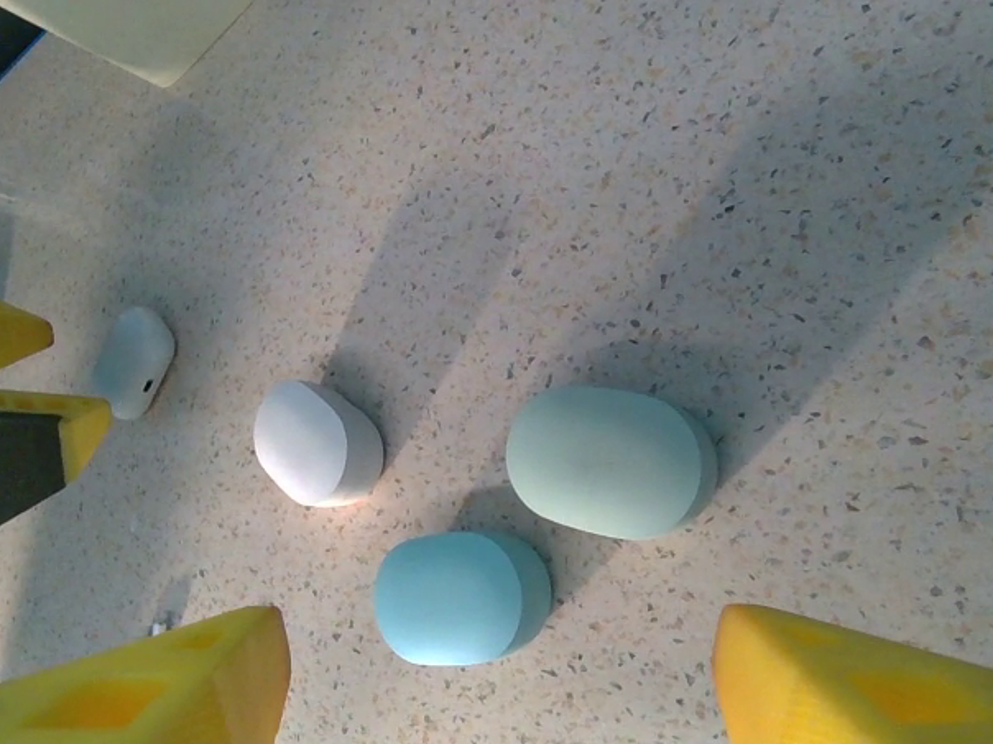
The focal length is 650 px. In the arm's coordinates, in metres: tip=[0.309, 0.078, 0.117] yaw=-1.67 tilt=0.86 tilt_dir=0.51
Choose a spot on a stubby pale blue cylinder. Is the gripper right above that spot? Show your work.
Stubby pale blue cylinder: at (464, 595)
Where the gripper would land: (709, 588)
Gap right in the picture ~ -0.066 m
Gap up in the picture ~ -0.003 m
Picture right, in the arm's axes = (cos(yaw), sin(yaw)) = (cos(-1.67), sin(-1.67)) = (-0.099, -0.995)
Picture up, in the arm's axes = (-sin(yaw), cos(yaw)) = (0.995, -0.099)
Move = gap right * picture right + gap up * picture up = -0.066 * (-0.099, -0.995) + (-0.003) * (0.995, -0.099) = (0.004, 0.066) m
New position = tip + move = (0.309, 0.078) + (0.004, 0.066) = (0.313, 0.144) m
Distance to move = sqrt(0.004**2 + 0.066**2) = 0.066 m
Lined up (within 0.02 m)? 0.066 >= 0.02, so no
